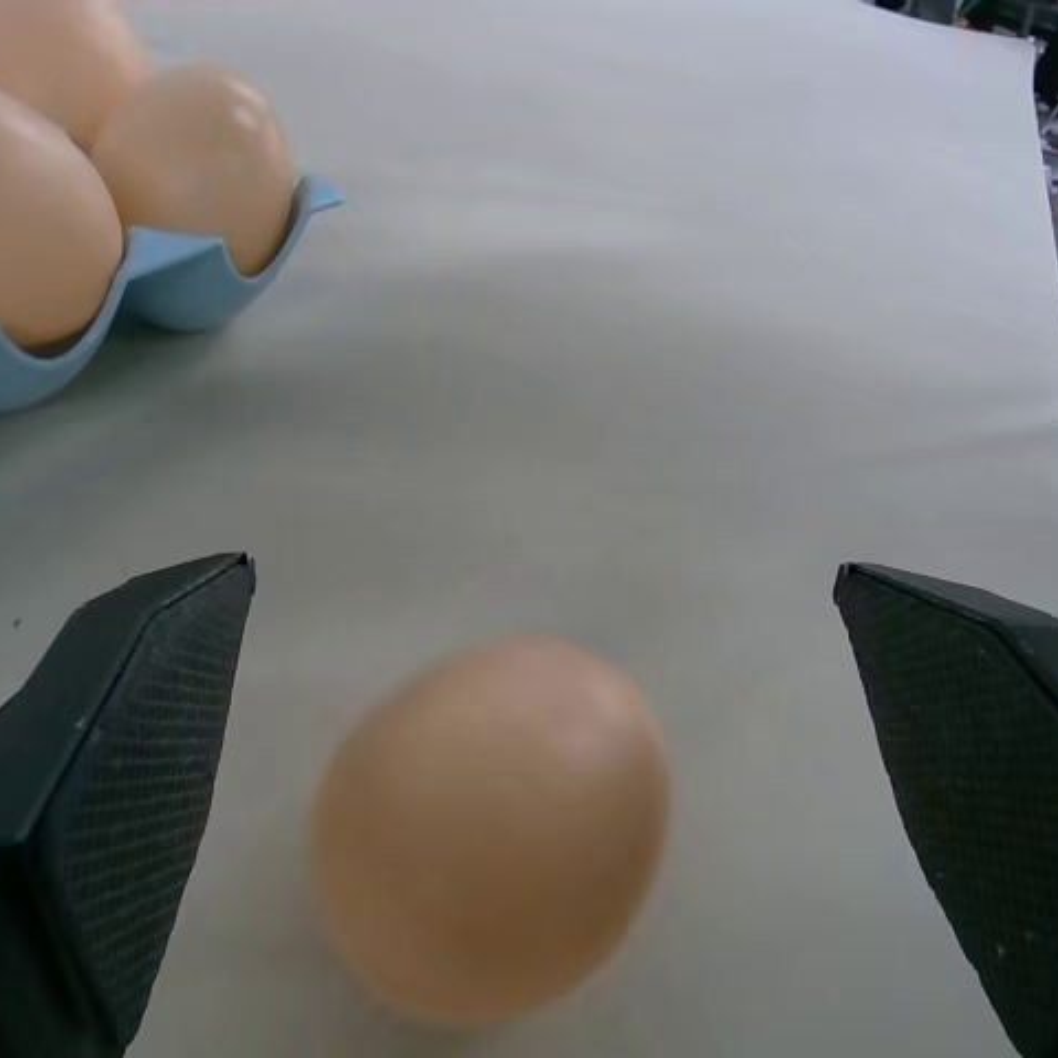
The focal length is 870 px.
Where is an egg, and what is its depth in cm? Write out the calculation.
Pixel: (494, 821)
Edges: (408, 685), (581, 982)
Size in pixels = sqrt((581 - 408)^2 + (982 - 685)^2) = 344 px
Actual size: about 4.2 cm
Depth = focal length * actual size / size in pixels = 870 * 4.2 / 344 = 10.6 cm
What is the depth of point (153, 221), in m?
0.176
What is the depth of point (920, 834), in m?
0.083
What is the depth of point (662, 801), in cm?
11.1
